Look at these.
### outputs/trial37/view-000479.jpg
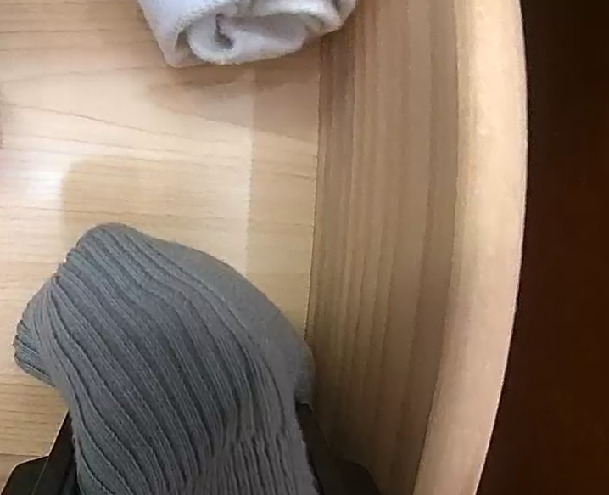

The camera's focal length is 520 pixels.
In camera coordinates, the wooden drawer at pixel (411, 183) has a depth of 12 cm.
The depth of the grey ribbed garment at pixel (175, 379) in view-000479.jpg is 9 cm.
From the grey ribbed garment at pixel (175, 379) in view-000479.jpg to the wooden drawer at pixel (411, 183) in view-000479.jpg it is 7 cm.
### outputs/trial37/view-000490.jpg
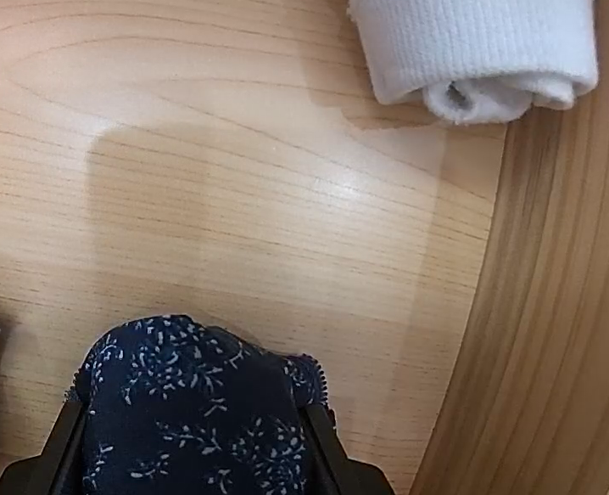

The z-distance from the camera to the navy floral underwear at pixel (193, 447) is 8 cm.
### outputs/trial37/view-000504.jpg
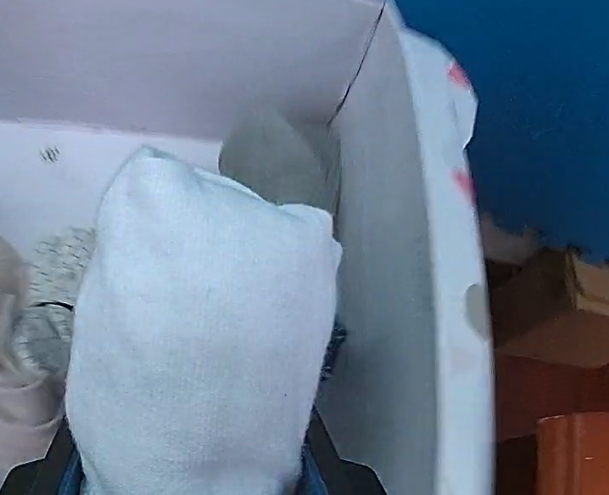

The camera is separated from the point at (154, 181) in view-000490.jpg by 13 cm.
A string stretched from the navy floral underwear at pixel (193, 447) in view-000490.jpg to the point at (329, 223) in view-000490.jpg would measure 7 cm.
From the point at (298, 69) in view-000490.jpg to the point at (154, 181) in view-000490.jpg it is 5 cm.
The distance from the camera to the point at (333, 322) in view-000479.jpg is 16 cm.
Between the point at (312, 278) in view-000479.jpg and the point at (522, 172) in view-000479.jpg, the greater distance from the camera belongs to the point at (312, 278) in view-000479.jpg.
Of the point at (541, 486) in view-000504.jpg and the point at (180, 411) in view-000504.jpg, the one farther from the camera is the point at (541, 486) in view-000504.jpg.
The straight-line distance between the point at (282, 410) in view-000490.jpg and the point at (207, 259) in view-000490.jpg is 5 cm.
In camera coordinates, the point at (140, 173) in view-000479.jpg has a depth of 16 cm.
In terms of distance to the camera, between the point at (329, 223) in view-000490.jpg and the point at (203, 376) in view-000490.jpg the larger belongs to the point at (329, 223) in view-000490.jpg.
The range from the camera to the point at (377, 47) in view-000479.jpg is 13 cm.
